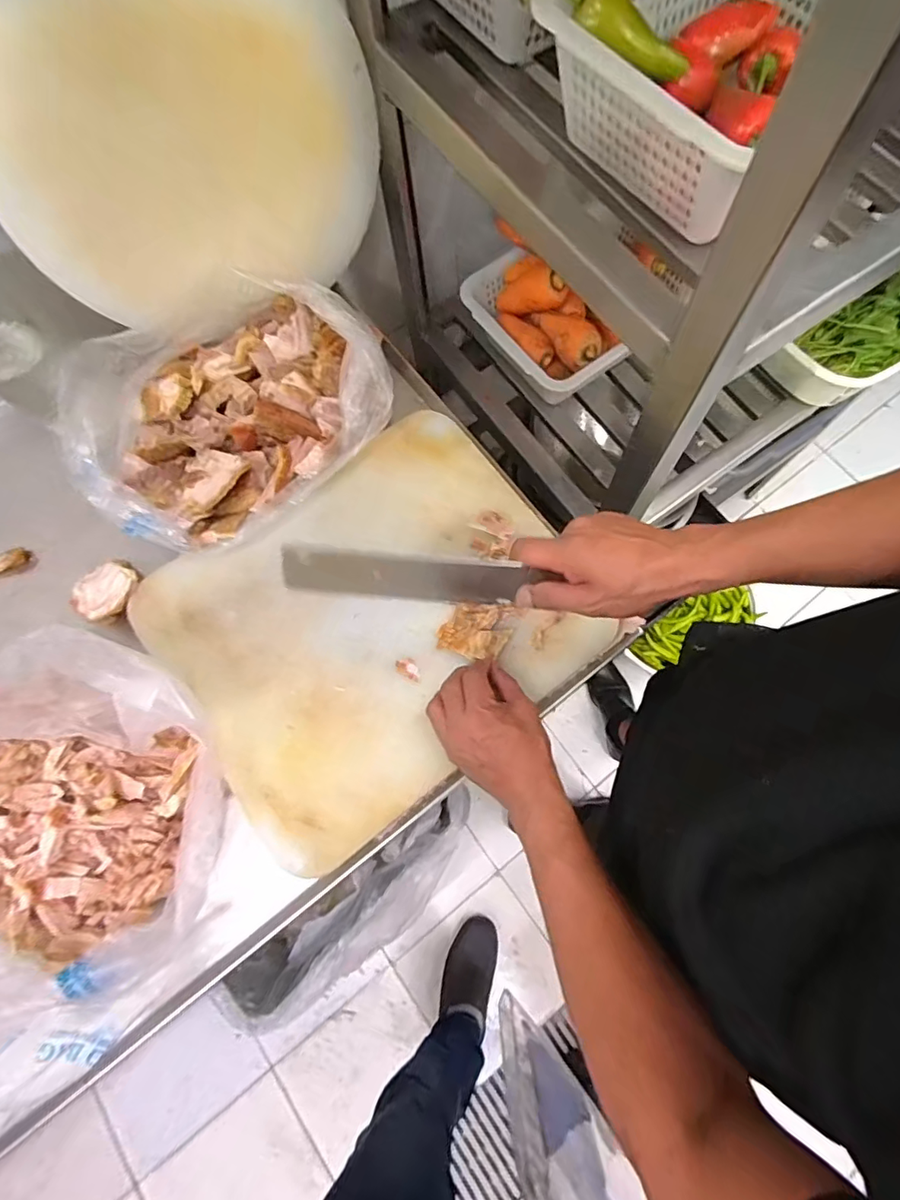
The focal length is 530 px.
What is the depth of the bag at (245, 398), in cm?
55.6
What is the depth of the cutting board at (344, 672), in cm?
52.9
